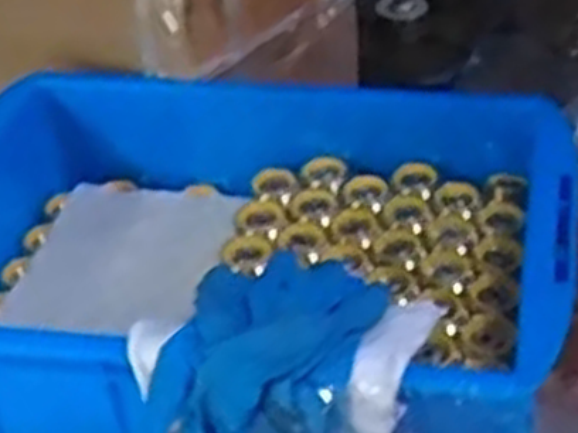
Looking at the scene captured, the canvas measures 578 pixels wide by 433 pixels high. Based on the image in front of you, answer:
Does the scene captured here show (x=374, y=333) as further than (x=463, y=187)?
No

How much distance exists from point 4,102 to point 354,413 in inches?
12.86

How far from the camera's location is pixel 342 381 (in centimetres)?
47.6

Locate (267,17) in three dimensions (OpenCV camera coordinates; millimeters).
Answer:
(-14, -129, 717)

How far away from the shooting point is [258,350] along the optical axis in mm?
473

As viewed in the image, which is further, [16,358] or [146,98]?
[146,98]

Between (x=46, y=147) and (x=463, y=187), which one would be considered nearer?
(x=463, y=187)

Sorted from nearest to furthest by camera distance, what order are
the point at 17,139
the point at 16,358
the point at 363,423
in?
the point at 363,423
the point at 16,358
the point at 17,139

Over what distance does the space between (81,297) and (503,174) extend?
0.26m

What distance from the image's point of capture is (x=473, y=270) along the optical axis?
0.60m

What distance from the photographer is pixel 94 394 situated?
0.55 meters

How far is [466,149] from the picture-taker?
2.198 ft

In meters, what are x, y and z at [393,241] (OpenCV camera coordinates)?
(0.059, 0.014, 0.626)

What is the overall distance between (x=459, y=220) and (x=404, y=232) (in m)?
0.03

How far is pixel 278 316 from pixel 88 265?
21.2 cm

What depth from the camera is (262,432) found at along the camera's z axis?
479 millimetres

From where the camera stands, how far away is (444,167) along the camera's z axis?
680 mm

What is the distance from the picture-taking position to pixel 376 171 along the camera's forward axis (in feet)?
2.27

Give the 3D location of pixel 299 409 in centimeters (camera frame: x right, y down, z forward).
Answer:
(0.5, 8.2, 47.3)

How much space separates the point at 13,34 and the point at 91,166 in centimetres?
11.9

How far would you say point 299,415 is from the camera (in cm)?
47.4

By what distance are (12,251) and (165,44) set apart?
0.511 ft

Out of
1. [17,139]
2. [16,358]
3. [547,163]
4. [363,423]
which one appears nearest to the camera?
[363,423]
